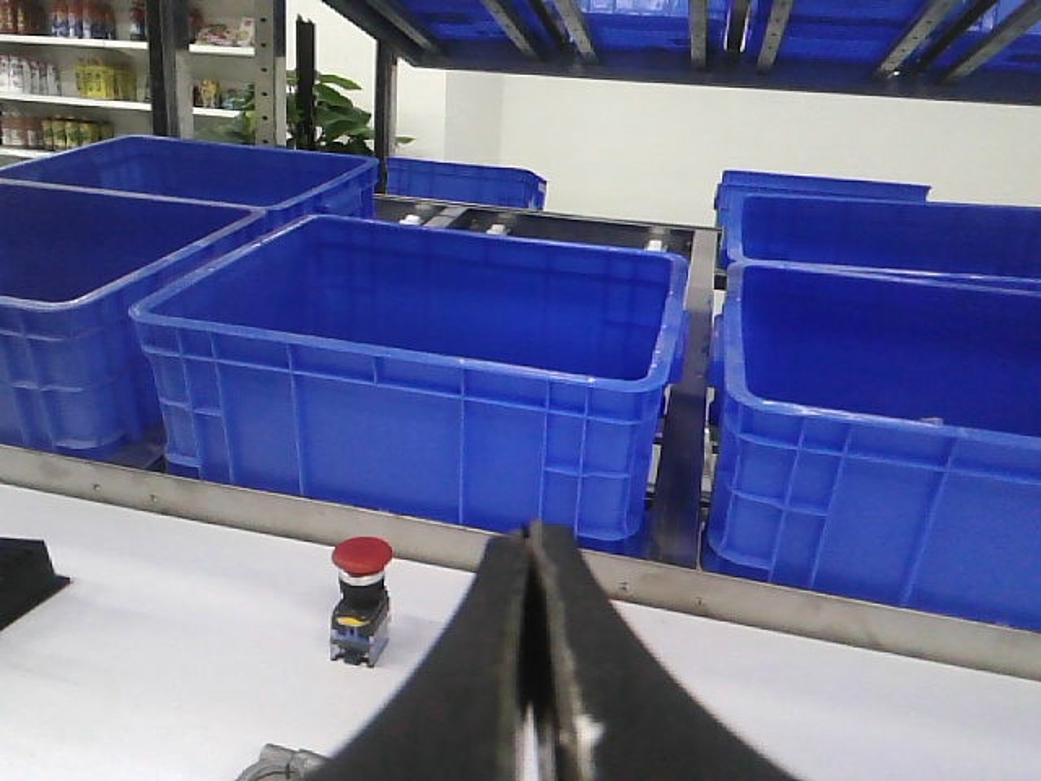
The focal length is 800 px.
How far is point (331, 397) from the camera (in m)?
0.62
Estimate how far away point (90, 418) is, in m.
0.70
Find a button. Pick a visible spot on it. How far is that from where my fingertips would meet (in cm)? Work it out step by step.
Where the fingertips would meet: pixel (536, 591), depth ≈ 11.7 cm
Button: pixel (361, 599), depth ≈ 51.7 cm
Forward = object depth − fingertip depth = 51.7 − 11.7 = 40.0 cm
Right of the fingertips ≈ -10.2 cm
Down from the fingertips ≈ 11.4 cm
Distance = √(forward² + right² + down²) = √(40.0² + (-10.2)² + 11.4²) = 42.8 cm
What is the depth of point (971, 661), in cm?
56.6
